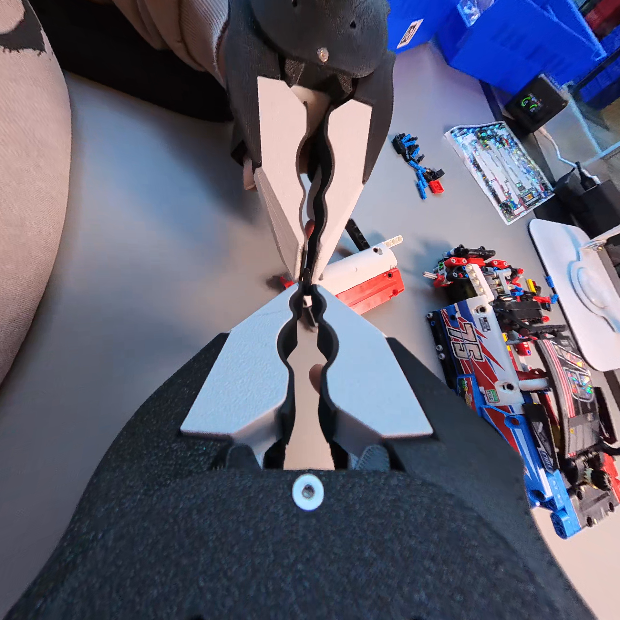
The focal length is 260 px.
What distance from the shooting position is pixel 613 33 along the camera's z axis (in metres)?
2.988

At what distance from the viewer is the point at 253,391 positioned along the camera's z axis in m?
0.074

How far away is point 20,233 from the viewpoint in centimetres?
14.0

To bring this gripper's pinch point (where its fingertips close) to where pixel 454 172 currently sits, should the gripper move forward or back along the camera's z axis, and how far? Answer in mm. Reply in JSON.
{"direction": "forward", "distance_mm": 207}

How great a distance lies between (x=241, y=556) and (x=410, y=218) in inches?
12.50

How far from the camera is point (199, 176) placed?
21.6 centimetres

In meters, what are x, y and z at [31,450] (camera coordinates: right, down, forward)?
(-0.141, 0.071, 0.132)

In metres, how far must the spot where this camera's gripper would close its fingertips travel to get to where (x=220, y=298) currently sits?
0.077

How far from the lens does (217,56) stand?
0.175m

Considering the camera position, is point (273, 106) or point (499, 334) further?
point (499, 334)

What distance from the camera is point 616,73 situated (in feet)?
9.814

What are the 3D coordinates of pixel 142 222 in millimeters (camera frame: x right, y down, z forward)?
(-121, -64, 188)

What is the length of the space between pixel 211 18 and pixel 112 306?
0.191 metres

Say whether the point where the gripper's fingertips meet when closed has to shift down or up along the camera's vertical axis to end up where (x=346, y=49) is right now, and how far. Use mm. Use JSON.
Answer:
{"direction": "up", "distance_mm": 118}

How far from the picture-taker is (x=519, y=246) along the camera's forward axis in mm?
360

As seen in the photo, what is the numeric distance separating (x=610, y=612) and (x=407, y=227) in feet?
1.273

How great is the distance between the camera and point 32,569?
120 millimetres

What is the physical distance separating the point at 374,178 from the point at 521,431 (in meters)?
0.273

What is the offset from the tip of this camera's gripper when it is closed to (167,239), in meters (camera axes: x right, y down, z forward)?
(-0.105, -0.037, 0.038)

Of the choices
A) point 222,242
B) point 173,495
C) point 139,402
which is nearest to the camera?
point 173,495

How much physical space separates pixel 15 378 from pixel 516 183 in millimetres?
606

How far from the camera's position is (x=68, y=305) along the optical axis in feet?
0.514

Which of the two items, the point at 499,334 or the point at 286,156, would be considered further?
the point at 499,334

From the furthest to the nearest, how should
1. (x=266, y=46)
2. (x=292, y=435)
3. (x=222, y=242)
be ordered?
(x=222, y=242) → (x=292, y=435) → (x=266, y=46)

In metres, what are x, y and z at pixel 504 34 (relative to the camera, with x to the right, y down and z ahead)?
(0.314, -0.445, 0.420)

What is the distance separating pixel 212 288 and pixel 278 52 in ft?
0.457

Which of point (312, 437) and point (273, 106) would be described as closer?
point (273, 106)
